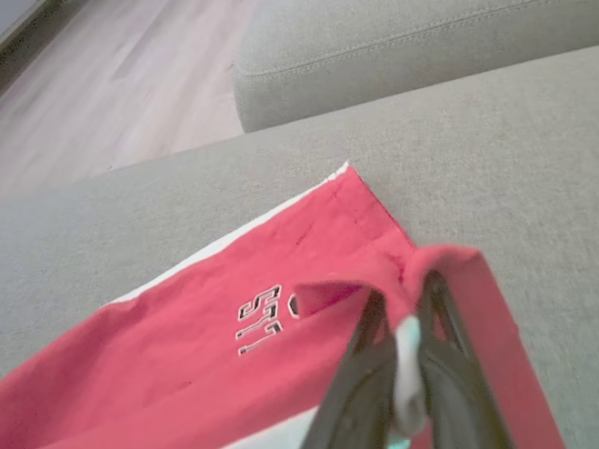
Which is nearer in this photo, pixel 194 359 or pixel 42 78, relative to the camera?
pixel 194 359

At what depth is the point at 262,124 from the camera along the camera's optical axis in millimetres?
604

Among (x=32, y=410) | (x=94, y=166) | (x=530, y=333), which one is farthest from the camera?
(x=94, y=166)

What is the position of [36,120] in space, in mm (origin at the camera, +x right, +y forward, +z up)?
(-971, 1957, 389)

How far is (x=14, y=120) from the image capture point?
2074mm

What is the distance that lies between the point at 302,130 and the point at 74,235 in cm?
21.1

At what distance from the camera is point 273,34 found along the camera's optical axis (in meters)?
0.595

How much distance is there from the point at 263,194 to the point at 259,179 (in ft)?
0.071

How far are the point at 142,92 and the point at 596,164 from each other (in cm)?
165.5

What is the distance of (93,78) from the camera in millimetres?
1989

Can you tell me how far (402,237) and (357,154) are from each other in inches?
3.93

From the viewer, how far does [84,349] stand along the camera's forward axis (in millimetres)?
289

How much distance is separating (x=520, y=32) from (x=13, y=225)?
546mm

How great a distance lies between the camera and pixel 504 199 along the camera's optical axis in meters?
0.228

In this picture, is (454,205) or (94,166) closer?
(454,205)

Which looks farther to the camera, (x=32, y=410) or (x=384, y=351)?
(x=32, y=410)

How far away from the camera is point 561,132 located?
241 mm

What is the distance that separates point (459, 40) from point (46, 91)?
2.077 metres

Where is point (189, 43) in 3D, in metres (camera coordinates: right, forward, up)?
(-0.385, 1.786, 0.656)

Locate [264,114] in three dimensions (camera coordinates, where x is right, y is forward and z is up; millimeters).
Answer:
(-42, 597, 138)

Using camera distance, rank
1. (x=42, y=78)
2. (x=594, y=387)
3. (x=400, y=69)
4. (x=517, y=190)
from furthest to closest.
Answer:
(x=42, y=78) → (x=400, y=69) → (x=517, y=190) → (x=594, y=387)

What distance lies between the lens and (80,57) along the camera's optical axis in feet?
7.353

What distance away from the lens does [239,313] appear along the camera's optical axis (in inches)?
10.19
